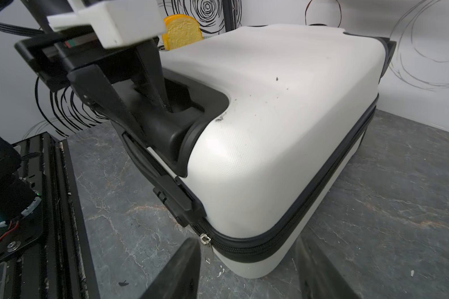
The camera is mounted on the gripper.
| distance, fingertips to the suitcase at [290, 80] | 138 mm |
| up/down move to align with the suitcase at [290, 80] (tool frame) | 51 mm up |
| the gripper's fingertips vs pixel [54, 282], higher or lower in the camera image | higher |
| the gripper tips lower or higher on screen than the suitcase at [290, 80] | lower |
